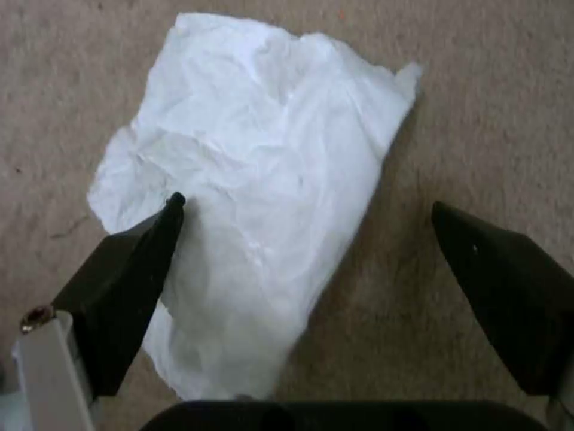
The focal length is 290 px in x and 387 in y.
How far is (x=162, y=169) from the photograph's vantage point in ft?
0.43

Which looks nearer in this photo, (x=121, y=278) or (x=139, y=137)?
(x=121, y=278)

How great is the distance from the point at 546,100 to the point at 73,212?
225 millimetres

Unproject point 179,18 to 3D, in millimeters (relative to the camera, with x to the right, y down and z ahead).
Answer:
(-53, -73, 144)

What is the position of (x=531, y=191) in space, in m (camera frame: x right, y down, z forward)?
(0.105, -0.008, 0.125)

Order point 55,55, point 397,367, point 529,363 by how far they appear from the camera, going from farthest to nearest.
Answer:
point 55,55 → point 397,367 → point 529,363

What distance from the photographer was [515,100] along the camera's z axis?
0.427 feet

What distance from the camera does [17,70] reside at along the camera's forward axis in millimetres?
155

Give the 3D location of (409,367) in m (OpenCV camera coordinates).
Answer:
(0.051, 0.048, 0.122)

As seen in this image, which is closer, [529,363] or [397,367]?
[529,363]

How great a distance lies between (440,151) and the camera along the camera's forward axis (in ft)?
0.43

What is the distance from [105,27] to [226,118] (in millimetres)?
84

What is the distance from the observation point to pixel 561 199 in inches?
4.84

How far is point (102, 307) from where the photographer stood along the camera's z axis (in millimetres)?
74

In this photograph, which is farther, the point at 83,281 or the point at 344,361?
the point at 344,361

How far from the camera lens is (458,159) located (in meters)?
0.13

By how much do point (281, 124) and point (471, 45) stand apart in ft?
0.31

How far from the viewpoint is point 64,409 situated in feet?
0.18

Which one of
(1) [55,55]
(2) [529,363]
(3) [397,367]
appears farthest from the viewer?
(1) [55,55]

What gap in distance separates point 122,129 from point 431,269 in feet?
0.50

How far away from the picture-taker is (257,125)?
13.3cm

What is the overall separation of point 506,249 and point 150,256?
0.365ft

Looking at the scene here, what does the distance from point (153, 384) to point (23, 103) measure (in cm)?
13.1
